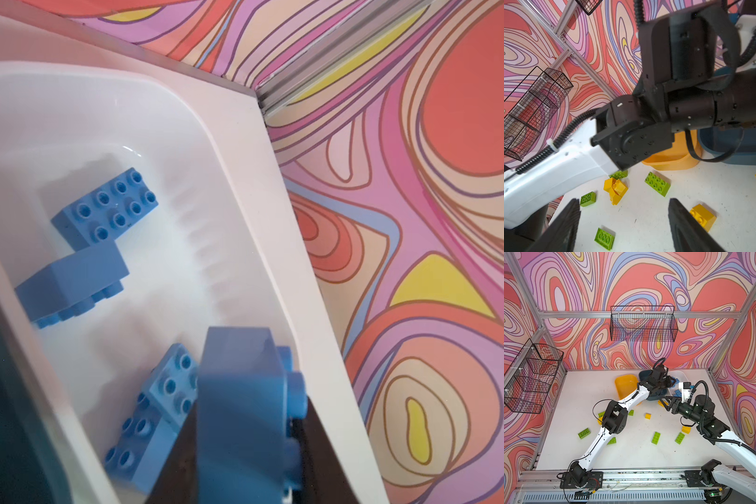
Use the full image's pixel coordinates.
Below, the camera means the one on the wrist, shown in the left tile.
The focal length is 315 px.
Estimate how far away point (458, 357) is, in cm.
41.2
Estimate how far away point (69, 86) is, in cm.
16.9
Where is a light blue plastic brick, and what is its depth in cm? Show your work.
Position in the image: (236, 377)
Edges: (195, 426), (289, 427)
Apparent size = sqrt((289 - 195)^2 + (427 - 426)^2) = 94 px
Physical size ≈ 2.0 cm
Distance from the camera = focal length * physical size / apparent size = 315 * 2.0 / 94 = 6.7 cm
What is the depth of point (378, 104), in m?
0.43
